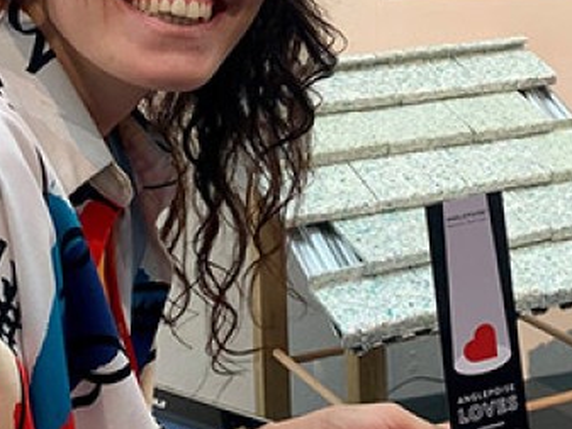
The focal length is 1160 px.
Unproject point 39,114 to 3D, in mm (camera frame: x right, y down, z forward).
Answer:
(-162, -66, 789)

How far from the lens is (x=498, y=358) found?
3.53 feet

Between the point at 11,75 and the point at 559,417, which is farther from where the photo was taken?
the point at 559,417

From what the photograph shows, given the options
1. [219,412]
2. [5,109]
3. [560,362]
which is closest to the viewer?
[5,109]

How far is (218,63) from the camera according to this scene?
86cm

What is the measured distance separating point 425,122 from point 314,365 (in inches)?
18.7

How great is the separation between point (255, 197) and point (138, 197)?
11.8 inches

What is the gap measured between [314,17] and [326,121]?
15.7 inches

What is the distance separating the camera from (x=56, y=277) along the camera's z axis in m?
0.69

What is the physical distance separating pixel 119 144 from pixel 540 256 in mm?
523

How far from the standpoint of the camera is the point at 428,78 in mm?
1534

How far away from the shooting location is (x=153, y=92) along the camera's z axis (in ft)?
3.22

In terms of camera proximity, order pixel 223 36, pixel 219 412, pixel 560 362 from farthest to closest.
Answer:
pixel 560 362 > pixel 219 412 > pixel 223 36

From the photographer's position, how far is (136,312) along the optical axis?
38.6 inches

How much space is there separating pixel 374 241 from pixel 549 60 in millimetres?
646

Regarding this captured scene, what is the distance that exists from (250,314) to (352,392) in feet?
1.19

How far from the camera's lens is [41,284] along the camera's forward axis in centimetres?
67

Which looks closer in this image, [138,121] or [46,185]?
[46,185]

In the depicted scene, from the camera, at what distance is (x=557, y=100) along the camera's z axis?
1.53 m

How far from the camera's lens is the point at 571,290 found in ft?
4.01

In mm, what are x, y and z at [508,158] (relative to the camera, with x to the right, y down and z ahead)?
(274, -69, 1408)

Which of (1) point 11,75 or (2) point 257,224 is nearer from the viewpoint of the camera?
(1) point 11,75

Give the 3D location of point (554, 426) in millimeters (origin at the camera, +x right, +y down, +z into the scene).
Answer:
(376, 298, 1598)
